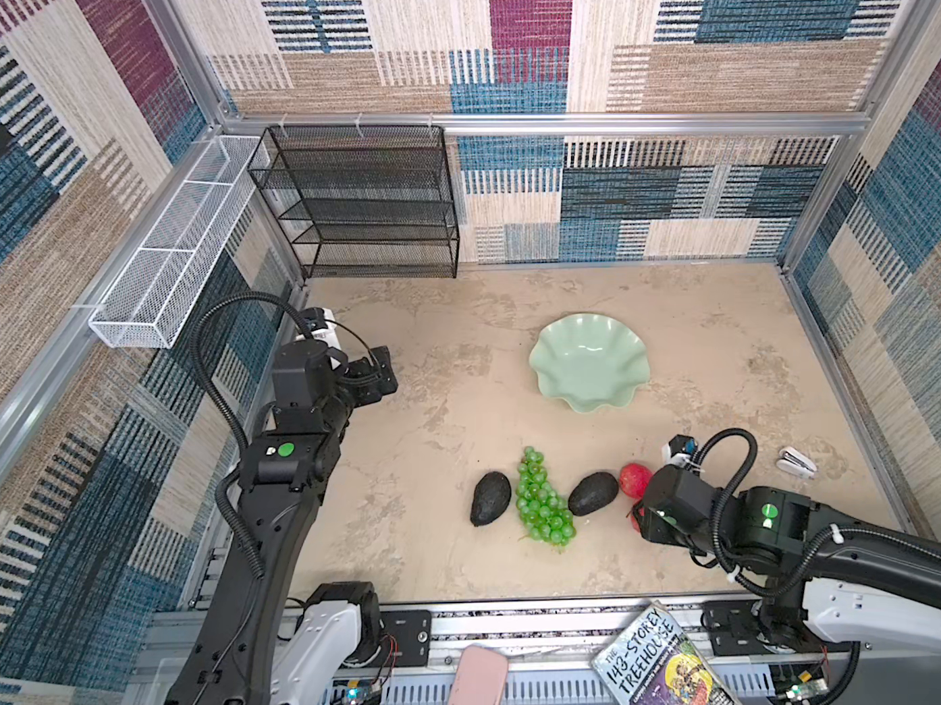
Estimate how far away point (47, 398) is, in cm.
58.3
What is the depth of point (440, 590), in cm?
79.3
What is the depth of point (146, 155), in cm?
78.4
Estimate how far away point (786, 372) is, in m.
1.033
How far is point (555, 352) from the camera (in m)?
1.047
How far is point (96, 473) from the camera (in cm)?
68.2
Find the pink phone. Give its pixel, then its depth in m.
(482, 675), 0.701 m
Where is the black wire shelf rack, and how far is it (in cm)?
(352, 201), 112.5 cm
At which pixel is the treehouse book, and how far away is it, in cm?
(653, 661), 70.9 cm
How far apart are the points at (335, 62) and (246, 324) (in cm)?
54.4
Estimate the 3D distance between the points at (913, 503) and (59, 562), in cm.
127.1
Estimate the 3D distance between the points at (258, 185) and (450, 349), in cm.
47.0
